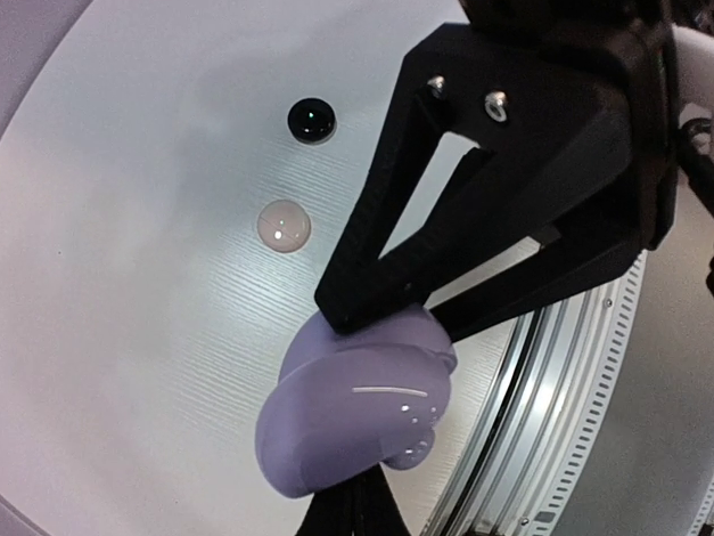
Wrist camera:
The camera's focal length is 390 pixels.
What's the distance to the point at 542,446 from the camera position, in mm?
Around 374 millimetres.
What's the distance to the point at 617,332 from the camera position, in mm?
Around 397 millimetres.
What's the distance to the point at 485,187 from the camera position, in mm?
Around 74 millimetres.
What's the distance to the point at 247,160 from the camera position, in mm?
Around 382 millimetres.
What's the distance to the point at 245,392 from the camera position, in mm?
Around 356 millimetres.
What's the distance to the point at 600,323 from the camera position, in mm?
Around 396 millimetres.
